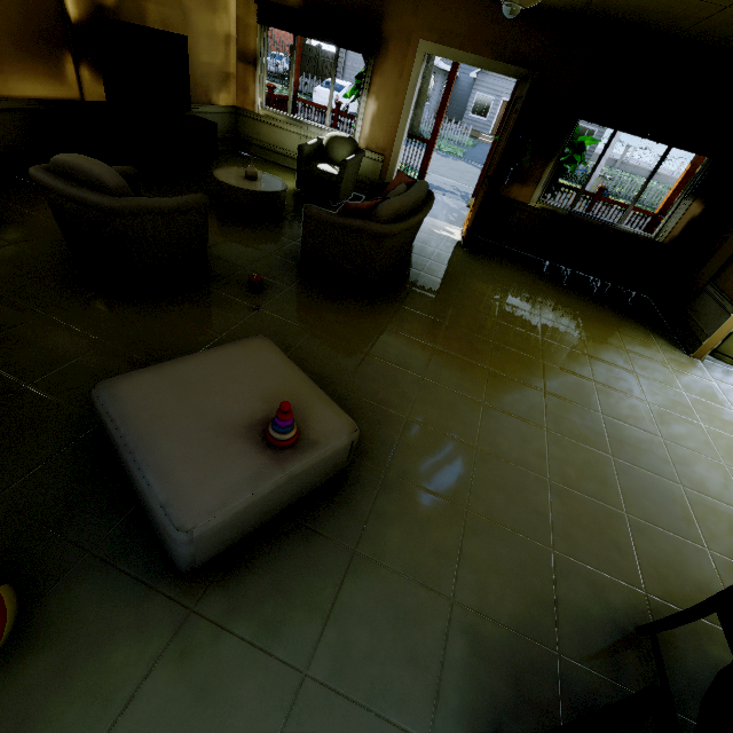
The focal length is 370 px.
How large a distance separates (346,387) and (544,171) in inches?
201

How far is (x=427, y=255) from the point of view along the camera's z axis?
5.03 m

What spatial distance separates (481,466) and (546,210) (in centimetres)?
509

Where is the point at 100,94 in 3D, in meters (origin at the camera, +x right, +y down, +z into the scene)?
(-3.25, -3.32, 4.47)

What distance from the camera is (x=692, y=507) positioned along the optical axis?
251cm

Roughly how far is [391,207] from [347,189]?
2941mm

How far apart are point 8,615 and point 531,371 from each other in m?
3.54

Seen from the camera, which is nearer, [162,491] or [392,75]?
[162,491]

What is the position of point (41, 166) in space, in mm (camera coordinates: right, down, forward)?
(-2192, -1349, 2475)

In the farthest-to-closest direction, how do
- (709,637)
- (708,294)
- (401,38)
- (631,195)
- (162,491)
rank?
(631,195)
(401,38)
(708,294)
(709,637)
(162,491)

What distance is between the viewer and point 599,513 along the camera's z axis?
7.48ft

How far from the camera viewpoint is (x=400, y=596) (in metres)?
1.65

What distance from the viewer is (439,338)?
3438 millimetres

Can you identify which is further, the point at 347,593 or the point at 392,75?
the point at 392,75

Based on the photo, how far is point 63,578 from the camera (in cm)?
142

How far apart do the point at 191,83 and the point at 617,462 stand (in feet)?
24.0

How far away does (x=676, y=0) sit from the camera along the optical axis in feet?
10.3

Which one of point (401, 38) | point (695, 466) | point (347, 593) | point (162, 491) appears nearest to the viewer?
point (162, 491)

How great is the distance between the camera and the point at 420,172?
25.5 ft

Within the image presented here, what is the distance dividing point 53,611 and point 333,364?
75.9 inches

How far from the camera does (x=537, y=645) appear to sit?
1.63 m

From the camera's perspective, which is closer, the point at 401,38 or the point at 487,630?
the point at 487,630

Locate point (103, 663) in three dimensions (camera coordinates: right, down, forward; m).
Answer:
(-0.91, 1.03, 1.27)
